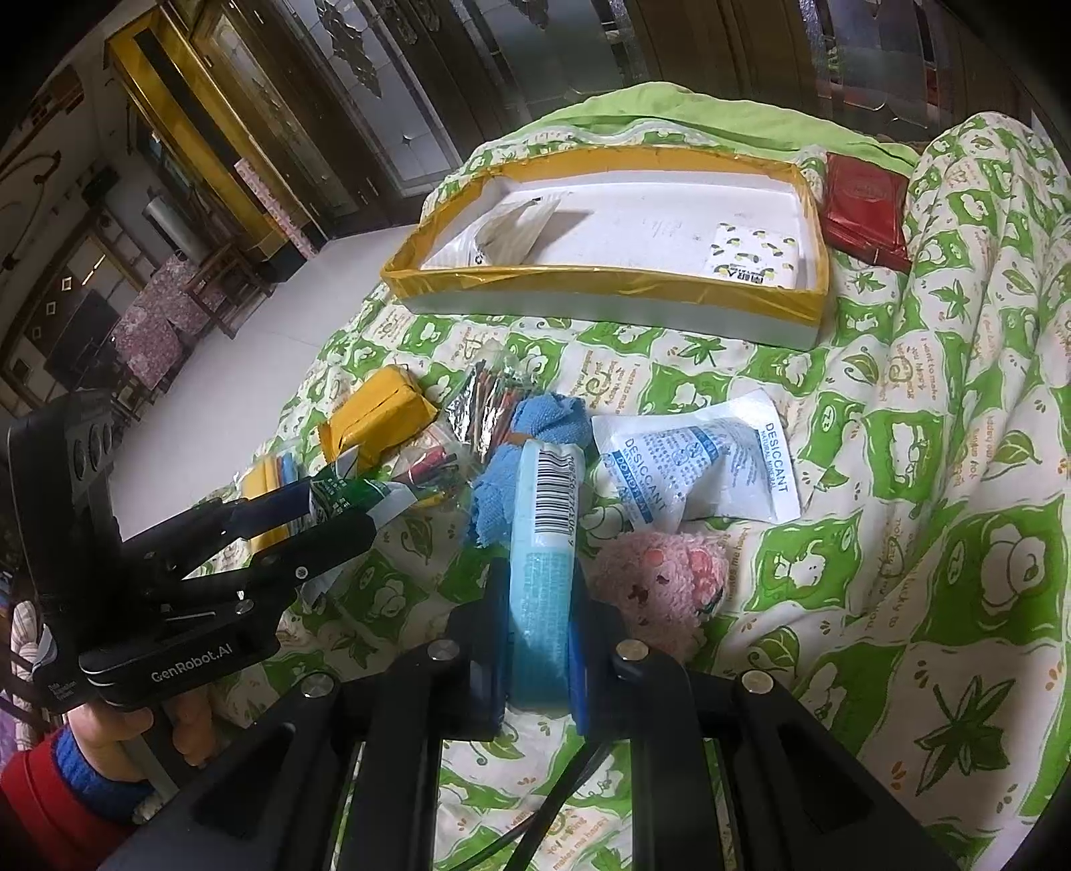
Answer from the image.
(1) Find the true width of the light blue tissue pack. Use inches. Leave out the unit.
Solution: 0.6
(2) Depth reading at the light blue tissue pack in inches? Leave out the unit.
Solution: 3.9
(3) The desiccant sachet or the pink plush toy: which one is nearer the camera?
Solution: pink plush toy
